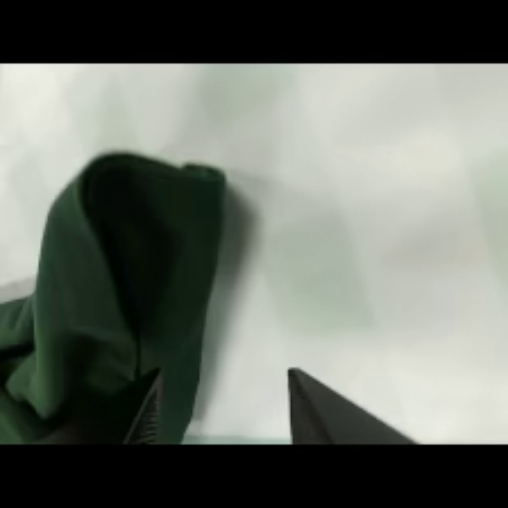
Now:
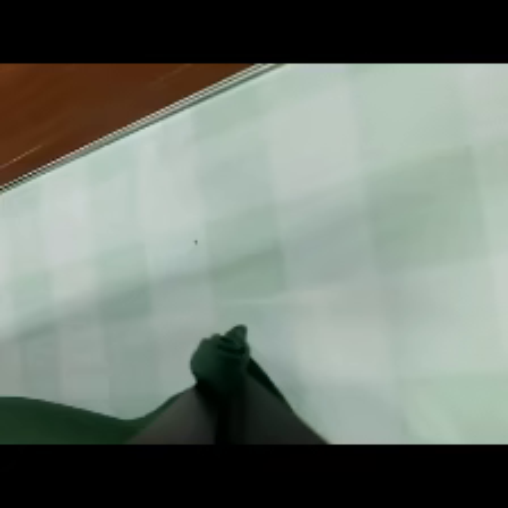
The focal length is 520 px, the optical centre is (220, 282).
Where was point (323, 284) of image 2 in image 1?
out of view
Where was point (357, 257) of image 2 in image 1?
out of view
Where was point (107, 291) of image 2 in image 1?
out of view
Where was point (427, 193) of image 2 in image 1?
out of view
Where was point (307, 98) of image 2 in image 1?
out of view
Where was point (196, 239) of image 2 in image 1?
out of view
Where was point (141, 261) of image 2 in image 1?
out of view
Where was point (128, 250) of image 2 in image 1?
out of view
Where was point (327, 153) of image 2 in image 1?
out of view
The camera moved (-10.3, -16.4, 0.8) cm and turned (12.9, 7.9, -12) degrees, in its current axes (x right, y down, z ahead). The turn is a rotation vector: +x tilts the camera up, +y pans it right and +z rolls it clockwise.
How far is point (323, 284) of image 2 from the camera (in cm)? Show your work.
Match in image 1: out of view, so can't triangulate
Depth by eye ≈ 22.2 cm
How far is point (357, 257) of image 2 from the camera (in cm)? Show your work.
Match in image 1: out of view, so can't triangulate
Depth by eye ≈ 21.4 cm
